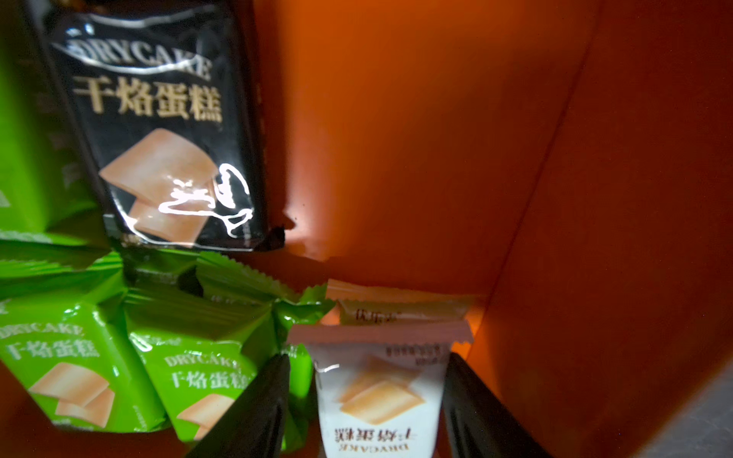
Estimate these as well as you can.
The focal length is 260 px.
Suppose the left side of the image were blacked out. Would the black packet at pixel [151, 70] be hidden? -> yes
Is pulling the green packet at pixel [204, 344] to the left in the photo a way to move it away from the white cookie packet at pixel [380, 366]? -> yes
Coming at the white cookie packet at pixel [380, 366] from the same side as the black packet at pixel [151, 70]: is that the left or right in the camera image? -> left
To look directly at the green packet at pixel [204, 344], should a person sharing the camera's viewpoint turn left or right? -> left
